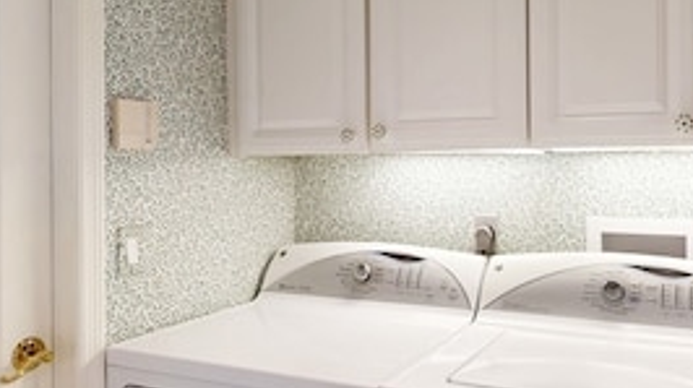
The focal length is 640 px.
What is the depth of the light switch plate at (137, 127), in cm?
157.1
